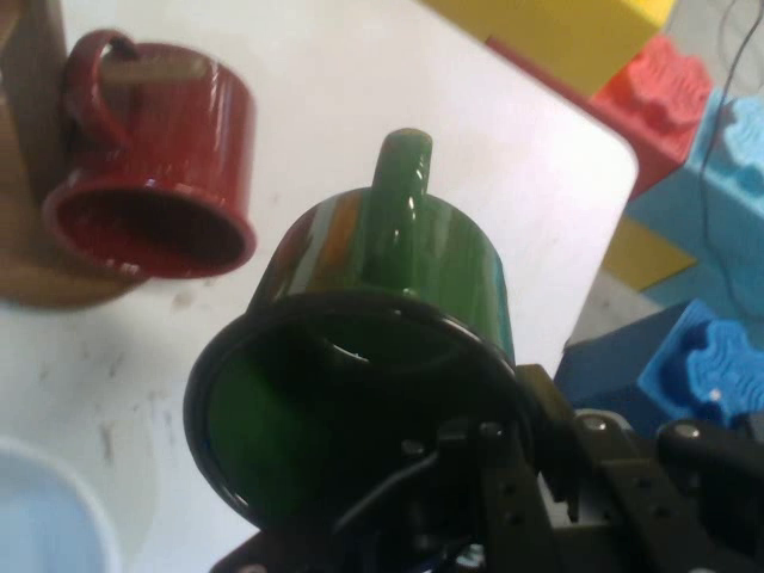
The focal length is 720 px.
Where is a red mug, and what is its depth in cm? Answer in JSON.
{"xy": [155, 167], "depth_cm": 31.7}
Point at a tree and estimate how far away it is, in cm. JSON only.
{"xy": [31, 130], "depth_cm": 32.5}
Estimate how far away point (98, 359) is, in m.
0.406
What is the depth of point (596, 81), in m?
0.930
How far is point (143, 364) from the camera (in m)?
0.413
